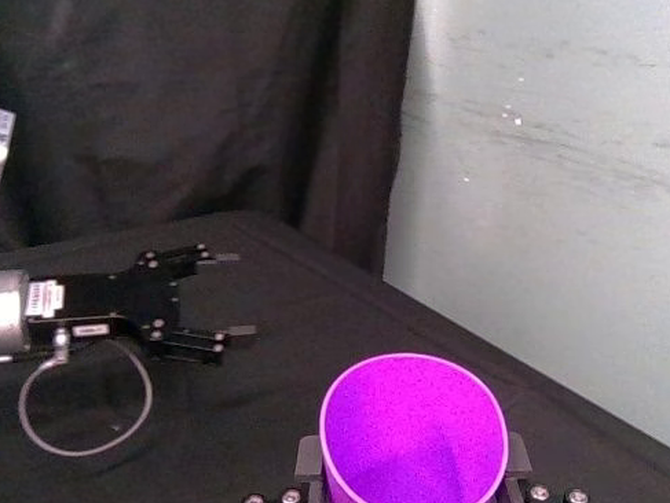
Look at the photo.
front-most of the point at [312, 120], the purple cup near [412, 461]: the purple cup near [412, 461]
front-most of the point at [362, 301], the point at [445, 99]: the point at [362, 301]
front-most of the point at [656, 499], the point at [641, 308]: the point at [656, 499]
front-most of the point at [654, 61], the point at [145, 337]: the point at [145, 337]
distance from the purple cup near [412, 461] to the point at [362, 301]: 0.46 m
